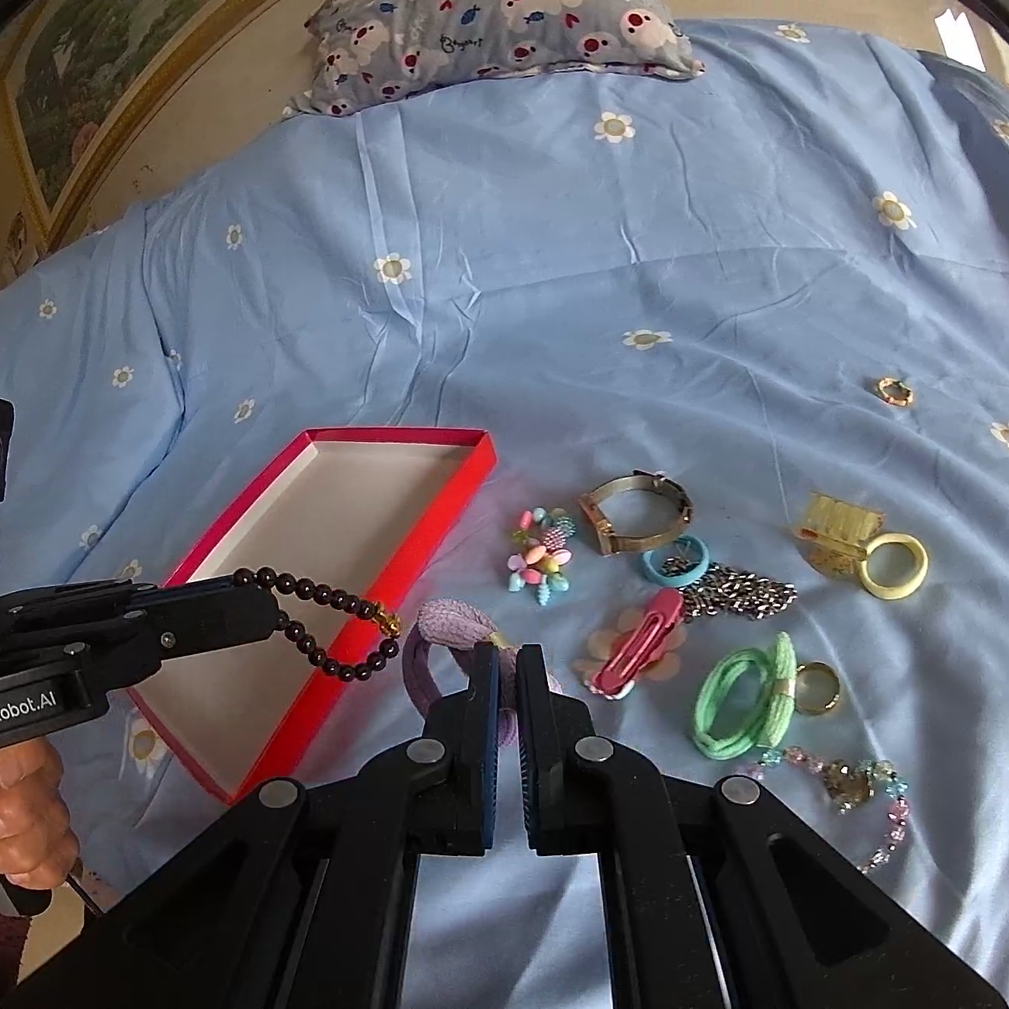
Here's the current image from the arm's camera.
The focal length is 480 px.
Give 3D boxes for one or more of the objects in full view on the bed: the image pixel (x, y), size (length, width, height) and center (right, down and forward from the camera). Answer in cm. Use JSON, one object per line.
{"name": "green hair tie", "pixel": [767, 723], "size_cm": [4.4, 3.4, 1.6], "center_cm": [9.1, 7.4, 15.0]}

